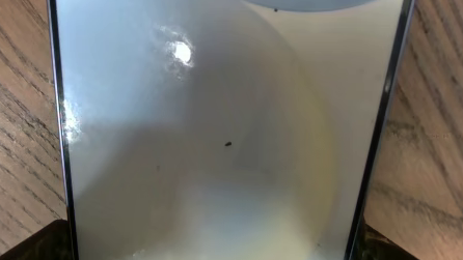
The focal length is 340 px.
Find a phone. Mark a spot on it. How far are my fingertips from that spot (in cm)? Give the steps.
Where the fingertips would meet: pixel (212, 239), depth ≈ 9.5 cm
Phone: pixel (229, 32), depth ≈ 7.0 cm
Forward = object depth − fingertip depth = 7.0 − 9.5 = -2.5 cm
Right of the fingertips ≈ 0.4 cm
Down from the fingertips ≈ -5.2 cm
Straight-line distance = √(forward² + right² + down²) = √((-2.5)² + 0.4² + (-5.2)²) = 5.8 cm
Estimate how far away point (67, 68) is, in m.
0.075
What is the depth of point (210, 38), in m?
0.071
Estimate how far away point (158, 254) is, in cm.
8.6
